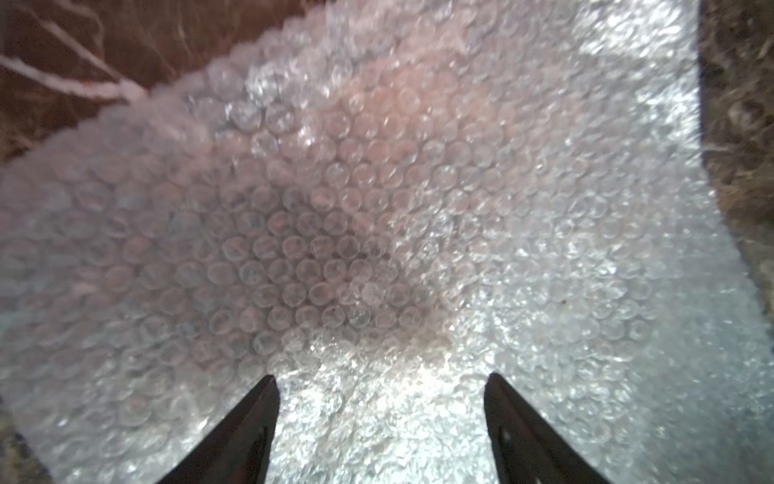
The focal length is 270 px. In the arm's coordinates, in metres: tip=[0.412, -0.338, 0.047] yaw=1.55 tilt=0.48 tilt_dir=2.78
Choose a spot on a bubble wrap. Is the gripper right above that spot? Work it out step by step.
Bubble wrap: at (399, 207)
Spot straight below the gripper: (371, 356)
Offset right in the image ≈ 0.013 m
Offset up in the image ≈ 0.061 m
Image right, in the arm's axes = (cos(yaw), sin(yaw)) = (cos(1.55), sin(1.55)) = (0.021, 1.000)
Image up, in the arm's axes = (-sin(yaw), cos(yaw)) = (-1.000, 0.021)
Move = offset right · image right + offset up · image up = 0.013 · (0.021, 1.000) + 0.061 · (-1.000, 0.021) = (-0.061, 0.014) m
Goal = tip + move = (0.412, -0.338) + (-0.061, 0.014) = (0.351, -0.324) m
Distance to move = √((-0.061)² + 0.014²) = 0.063 m
Lined up (within 0.02 m)? 0.063 ≥ 0.02, so no
